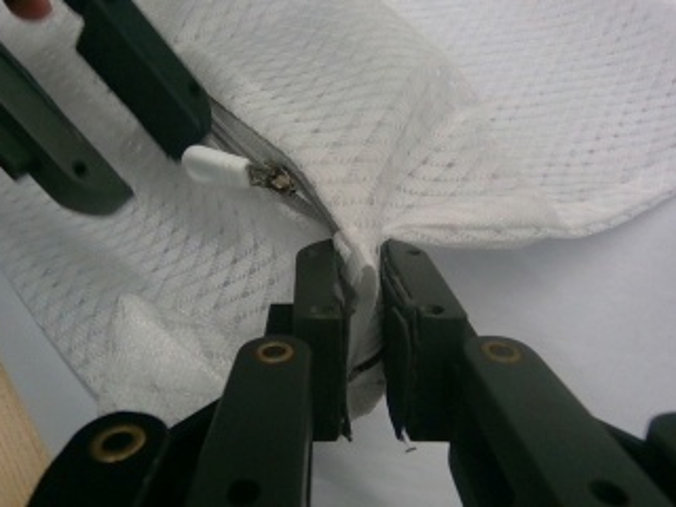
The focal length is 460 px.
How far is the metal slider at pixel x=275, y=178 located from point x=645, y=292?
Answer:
~138 mm
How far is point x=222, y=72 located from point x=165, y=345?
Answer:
~88 mm
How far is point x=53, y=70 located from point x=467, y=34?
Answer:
~182 mm
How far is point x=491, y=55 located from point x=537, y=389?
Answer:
~187 mm
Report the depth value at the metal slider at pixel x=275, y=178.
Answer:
~115 mm
